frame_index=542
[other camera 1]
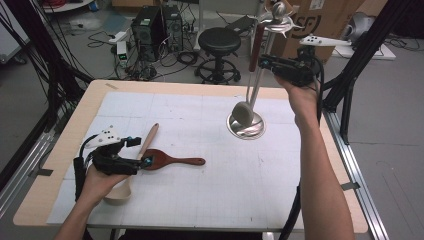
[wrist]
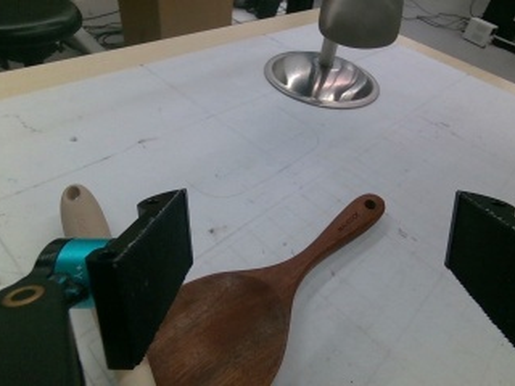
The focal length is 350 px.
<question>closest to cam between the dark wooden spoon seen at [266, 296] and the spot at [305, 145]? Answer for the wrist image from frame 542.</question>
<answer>the dark wooden spoon seen at [266, 296]</answer>
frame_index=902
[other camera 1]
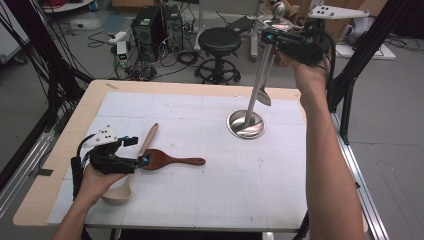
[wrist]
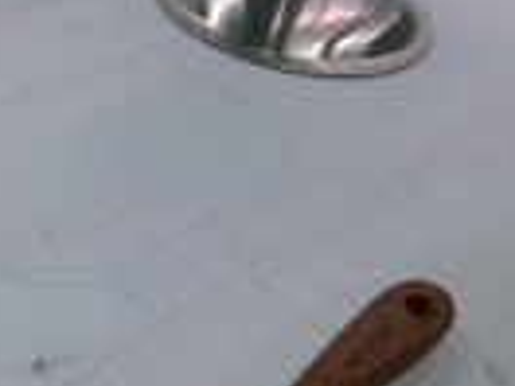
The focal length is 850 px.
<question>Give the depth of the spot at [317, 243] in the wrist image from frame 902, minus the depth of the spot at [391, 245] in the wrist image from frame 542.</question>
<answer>2.2 inches</answer>
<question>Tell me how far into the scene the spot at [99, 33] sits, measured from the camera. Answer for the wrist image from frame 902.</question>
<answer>15.8 inches</answer>
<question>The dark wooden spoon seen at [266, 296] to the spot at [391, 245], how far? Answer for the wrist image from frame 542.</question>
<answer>4.4 inches</answer>
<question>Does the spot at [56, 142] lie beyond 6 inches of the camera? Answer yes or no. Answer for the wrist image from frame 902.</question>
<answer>yes</answer>
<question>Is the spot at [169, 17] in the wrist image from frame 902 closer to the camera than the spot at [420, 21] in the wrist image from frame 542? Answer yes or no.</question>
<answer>yes</answer>
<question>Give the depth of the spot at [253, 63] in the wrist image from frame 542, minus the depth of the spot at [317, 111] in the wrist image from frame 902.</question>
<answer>2.5 inches</answer>
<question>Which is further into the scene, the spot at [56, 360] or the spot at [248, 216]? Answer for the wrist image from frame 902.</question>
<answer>the spot at [248, 216]</answer>
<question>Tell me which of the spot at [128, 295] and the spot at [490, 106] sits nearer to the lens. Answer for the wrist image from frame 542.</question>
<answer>the spot at [128, 295]</answer>
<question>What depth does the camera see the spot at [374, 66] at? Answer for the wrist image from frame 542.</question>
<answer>19.2 inches</answer>
